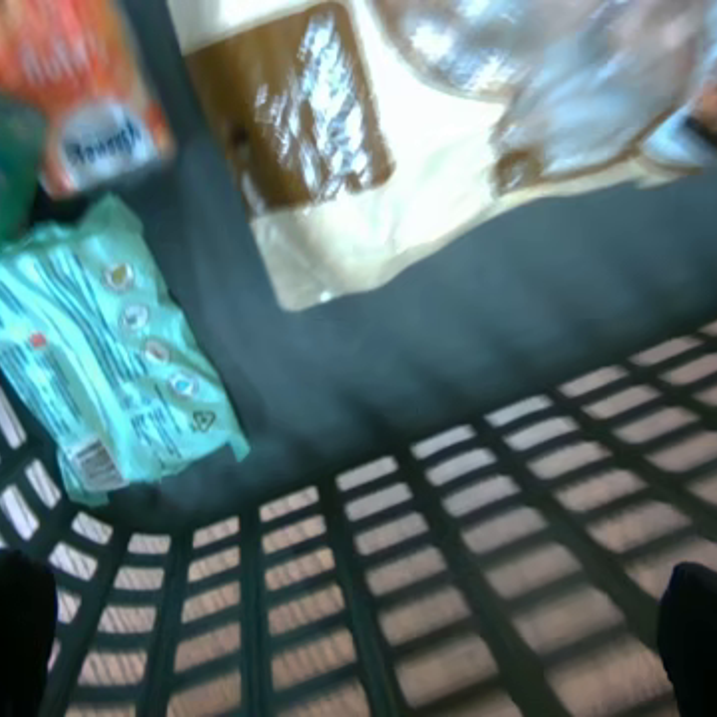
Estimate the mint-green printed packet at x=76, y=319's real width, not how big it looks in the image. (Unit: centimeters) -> 6.9 cm
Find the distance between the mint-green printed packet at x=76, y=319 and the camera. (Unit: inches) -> 9.9 in
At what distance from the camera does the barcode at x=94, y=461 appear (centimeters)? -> 26.6 cm
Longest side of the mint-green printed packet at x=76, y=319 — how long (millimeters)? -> 112 mm
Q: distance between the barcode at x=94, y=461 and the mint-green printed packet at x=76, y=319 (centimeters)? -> 5.9 cm
